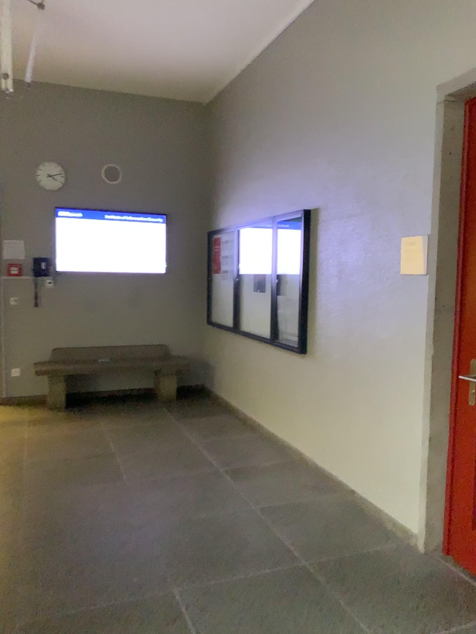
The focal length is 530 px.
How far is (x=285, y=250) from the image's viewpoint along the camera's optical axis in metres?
4.41

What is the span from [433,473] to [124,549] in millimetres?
1696

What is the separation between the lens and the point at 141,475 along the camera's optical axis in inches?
151

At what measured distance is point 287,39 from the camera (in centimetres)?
433

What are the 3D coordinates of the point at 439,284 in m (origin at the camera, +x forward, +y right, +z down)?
(2.71, 1.04, -0.13)

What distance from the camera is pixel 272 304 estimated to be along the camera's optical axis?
462cm

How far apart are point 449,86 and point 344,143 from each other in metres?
1.01

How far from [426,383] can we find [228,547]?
1.38m

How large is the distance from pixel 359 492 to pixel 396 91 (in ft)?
8.11

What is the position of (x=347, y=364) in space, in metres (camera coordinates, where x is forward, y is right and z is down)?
(3.55, 0.74, 0.36)

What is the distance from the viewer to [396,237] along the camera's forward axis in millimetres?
3051

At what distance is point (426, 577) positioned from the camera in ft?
8.59

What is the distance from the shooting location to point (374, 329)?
3254 mm

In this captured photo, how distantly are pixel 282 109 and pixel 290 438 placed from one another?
9.04ft

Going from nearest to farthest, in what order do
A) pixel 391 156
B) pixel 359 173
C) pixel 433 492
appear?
1. pixel 433 492
2. pixel 391 156
3. pixel 359 173

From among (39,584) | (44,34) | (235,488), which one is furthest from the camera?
(44,34)

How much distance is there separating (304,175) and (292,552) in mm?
2668

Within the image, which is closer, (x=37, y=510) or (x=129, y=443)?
(x=37, y=510)

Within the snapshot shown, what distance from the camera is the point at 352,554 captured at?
110 inches

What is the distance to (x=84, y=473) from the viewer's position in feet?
12.6

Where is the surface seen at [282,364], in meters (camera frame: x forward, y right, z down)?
(4.51, 0.39, 0.46)

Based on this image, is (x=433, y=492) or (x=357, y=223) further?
(x=357, y=223)

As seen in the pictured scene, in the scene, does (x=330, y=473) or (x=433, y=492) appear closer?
(x=433, y=492)
